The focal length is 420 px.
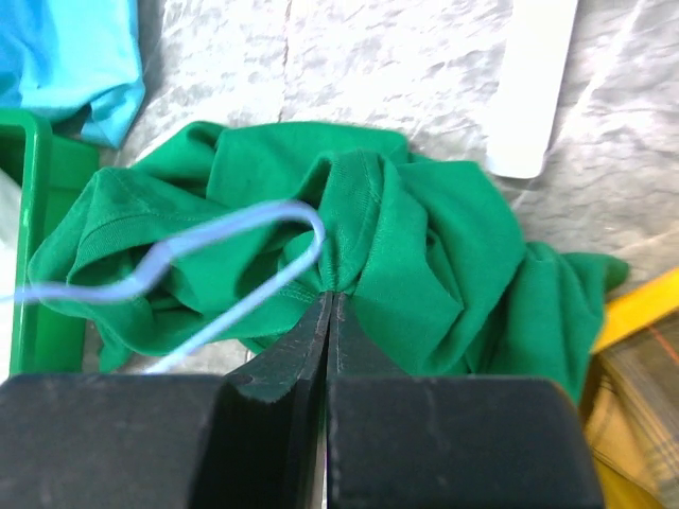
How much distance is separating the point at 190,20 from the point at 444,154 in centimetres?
21.8

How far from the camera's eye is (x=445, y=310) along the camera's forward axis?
0.152 meters

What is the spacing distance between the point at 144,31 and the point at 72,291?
0.217 metres

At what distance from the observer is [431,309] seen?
0.495 ft

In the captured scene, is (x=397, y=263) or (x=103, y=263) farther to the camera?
(x=103, y=263)

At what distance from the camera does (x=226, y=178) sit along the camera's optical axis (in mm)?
258

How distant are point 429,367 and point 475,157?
0.465 feet

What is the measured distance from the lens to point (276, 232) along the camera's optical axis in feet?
0.640

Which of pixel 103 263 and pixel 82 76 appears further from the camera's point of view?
pixel 82 76

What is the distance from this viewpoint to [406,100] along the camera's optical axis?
0.261 m

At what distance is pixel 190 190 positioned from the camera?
0.265 m

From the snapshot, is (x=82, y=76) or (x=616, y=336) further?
(x=82, y=76)

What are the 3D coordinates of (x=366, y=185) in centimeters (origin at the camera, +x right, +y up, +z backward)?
(0.8, 2.7, -16.8)

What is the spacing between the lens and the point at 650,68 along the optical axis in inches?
8.68

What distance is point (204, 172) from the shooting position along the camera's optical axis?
0.260 metres

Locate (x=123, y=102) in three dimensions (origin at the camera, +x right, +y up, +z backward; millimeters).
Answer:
(-170, 114, -314)

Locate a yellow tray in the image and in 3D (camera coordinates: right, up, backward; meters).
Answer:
[638, 306], at (0.121, -0.023, -0.171)

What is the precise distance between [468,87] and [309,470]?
0.787ft
